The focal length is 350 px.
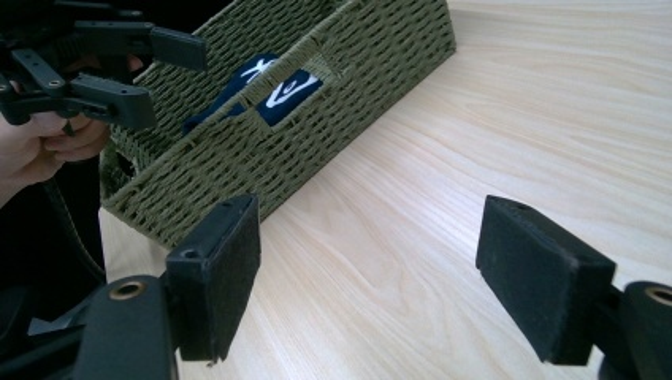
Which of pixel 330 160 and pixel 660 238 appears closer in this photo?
pixel 660 238

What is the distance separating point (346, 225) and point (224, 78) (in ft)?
1.129

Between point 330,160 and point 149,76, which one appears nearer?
point 330,160

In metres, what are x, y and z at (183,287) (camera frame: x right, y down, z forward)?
(-0.030, 0.019, 0.068)

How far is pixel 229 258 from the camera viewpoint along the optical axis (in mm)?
77

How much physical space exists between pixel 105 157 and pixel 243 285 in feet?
1.138

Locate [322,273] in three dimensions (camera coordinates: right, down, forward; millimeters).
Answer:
(-11, 71, 295)

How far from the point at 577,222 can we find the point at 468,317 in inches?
3.89

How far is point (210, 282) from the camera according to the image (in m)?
0.068

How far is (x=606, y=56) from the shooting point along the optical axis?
30.5 cm

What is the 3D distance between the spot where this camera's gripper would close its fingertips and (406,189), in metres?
0.206

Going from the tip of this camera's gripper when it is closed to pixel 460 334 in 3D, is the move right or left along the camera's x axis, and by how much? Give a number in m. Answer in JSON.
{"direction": "right", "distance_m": 0.072}

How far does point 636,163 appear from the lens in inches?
9.39

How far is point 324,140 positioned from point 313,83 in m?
0.063

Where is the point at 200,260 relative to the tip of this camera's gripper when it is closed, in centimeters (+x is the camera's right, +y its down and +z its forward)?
(-3.5, 0.7, -4.6)

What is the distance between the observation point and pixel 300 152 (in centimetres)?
35.1

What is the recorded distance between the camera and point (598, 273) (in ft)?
0.204

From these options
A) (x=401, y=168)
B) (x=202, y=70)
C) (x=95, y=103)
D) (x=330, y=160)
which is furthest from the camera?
(x=330, y=160)

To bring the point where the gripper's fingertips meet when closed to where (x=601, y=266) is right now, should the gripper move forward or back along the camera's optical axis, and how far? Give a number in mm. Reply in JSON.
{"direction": "back", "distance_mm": 50}

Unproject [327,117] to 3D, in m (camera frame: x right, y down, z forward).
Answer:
(-0.008, -0.073, 0.350)

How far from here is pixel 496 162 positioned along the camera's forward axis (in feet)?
0.942

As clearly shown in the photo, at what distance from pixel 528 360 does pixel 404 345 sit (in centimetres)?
7.4

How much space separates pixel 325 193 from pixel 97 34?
22.3 cm

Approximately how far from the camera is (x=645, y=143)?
0.801 ft

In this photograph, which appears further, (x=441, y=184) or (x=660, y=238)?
(x=441, y=184)

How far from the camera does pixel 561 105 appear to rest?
0.963 ft

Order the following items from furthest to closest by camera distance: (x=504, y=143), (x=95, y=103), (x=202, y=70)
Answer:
(x=504, y=143) → (x=202, y=70) → (x=95, y=103)
